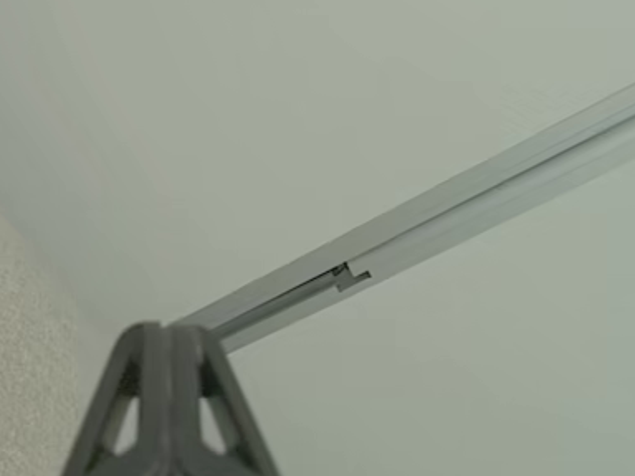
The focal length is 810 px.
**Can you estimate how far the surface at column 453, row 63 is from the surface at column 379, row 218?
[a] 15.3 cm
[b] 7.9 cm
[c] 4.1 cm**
[a]

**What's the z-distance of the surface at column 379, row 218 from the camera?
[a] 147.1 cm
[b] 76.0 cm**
[b]

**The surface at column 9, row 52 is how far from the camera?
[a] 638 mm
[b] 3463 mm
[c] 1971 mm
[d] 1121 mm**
[a]

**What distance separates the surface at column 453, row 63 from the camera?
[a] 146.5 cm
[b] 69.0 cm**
[b]

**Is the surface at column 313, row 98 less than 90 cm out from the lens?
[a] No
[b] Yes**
[b]

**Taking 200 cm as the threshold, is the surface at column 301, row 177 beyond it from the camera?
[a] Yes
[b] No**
[b]

